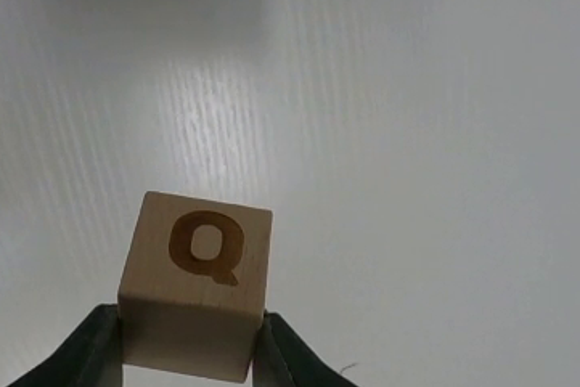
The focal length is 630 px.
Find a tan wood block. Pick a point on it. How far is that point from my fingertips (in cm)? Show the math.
Where the fingertips would meet: at (184, 329), depth ~ 14.9 cm
Tan wood block: at (196, 283), depth ~ 13.4 cm
Forward = object depth - fingertip depth = 13.4 - 14.9 = -1.5 cm
Right of the fingertips ~ 0.3 cm
Down from the fingertips ~ -1.2 cm
Total distance = sqrt(forward**2 + right**2 + down**2) = sqrt((-1.5)**2 + 0.3**2 + (-1.2)**2) = 1.9 cm
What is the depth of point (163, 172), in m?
0.258
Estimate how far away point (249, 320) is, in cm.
13.2
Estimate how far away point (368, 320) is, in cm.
30.1
